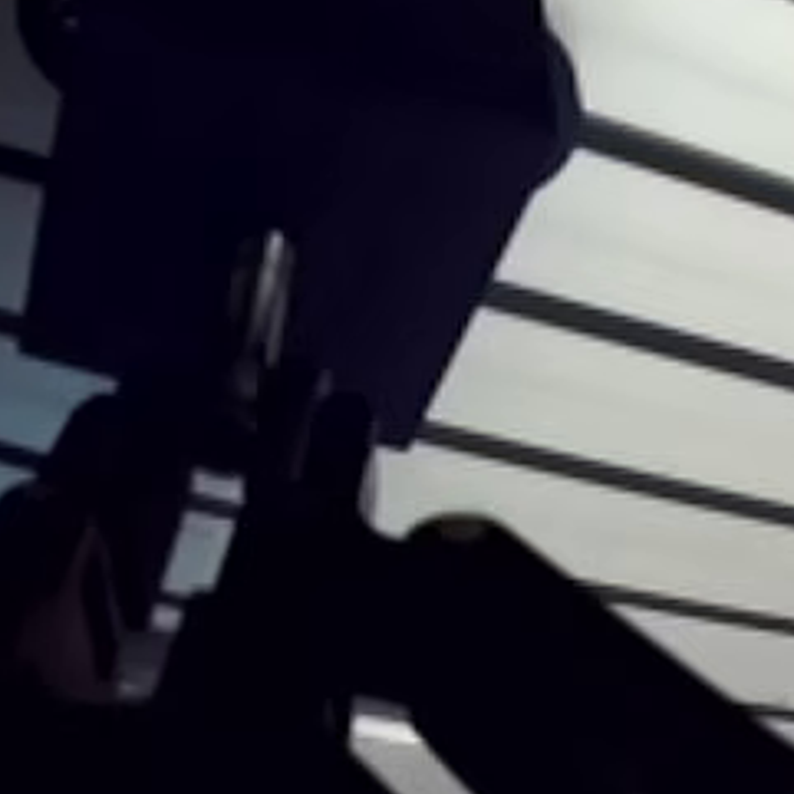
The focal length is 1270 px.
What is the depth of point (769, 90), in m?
0.27
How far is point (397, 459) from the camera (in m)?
0.34
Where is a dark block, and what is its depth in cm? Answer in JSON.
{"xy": [294, 44], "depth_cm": 18.6}
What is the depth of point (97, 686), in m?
0.13
